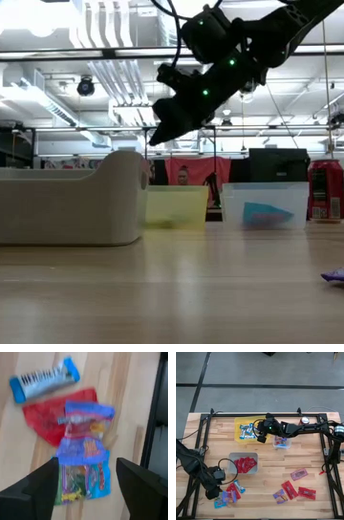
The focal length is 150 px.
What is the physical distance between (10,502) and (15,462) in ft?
0.533

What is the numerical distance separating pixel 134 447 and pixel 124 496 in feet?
0.622

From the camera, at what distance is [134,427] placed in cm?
27.1

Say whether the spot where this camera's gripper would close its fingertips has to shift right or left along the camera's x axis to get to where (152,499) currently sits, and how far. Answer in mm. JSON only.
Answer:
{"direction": "right", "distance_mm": 27}

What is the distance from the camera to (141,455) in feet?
0.920

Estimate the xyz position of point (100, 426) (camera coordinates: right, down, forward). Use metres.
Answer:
(0.024, -0.013, 0.225)

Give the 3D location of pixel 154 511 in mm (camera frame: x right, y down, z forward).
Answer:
(30, 33, 66)

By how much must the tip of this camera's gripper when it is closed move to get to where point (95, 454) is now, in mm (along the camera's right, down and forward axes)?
(14, 7, 111)

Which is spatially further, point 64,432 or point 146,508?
point 64,432

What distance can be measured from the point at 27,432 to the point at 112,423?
134 millimetres

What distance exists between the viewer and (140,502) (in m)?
0.077

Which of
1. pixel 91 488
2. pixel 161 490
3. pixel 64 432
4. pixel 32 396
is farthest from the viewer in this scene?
pixel 91 488

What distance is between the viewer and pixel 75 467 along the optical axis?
0.214m

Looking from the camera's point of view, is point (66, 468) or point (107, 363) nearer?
point (66, 468)

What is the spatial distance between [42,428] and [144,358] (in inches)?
8.68

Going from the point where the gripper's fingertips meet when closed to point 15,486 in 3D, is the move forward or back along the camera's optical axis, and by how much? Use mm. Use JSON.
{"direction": "back", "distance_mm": 46}

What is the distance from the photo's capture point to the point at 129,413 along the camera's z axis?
0.872 ft

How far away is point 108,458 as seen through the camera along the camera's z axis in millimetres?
246

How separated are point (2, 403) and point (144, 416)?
0.756ft

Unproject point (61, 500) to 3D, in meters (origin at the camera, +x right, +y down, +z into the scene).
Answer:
(-0.033, 0.093, 0.216)

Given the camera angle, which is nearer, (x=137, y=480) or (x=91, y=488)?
(x=137, y=480)

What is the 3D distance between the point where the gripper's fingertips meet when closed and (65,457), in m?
0.099

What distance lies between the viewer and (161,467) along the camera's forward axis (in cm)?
59.9

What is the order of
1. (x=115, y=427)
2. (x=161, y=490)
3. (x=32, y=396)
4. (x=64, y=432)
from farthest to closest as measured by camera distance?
(x=115, y=427)
(x=64, y=432)
(x=32, y=396)
(x=161, y=490)

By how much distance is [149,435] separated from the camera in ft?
0.931

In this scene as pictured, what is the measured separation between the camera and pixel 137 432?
0.899ft

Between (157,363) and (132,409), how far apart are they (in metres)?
0.105
